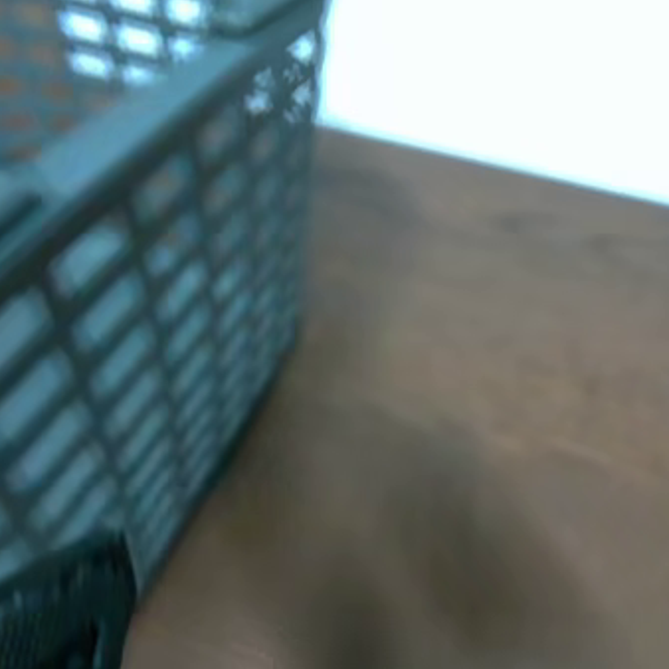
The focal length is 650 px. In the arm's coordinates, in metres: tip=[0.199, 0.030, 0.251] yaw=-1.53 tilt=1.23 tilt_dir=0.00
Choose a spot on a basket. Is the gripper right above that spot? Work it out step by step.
Basket: pixel (50, 208)
Where the gripper would land: below the picture
Offset right in the picture ≈ -0.078 m
Offset up in the picture ≈ 0.068 m
Picture right, in the arm's axes = (cos(yaw), sin(yaw)) = (cos(-1.53), sin(-1.53)) = (0.041, -0.999)
Picture up, in the arm's axes = (-sin(yaw), cos(yaw)) = (0.999, 0.041)
Move = offset right * picture right + offset up * picture up = -0.078 * (0.041, -0.999) + 0.068 * (0.999, 0.041) = (0.065, 0.081) m
Target = tip + move = (0.199, 0.030) + (0.065, 0.081) = (0.264, 0.111) m
Length of the move = sqrt(0.065^2 + 0.081^2) = 0.104 m
Lined up (within 0.02 m)? 0.104 >= 0.02, so no
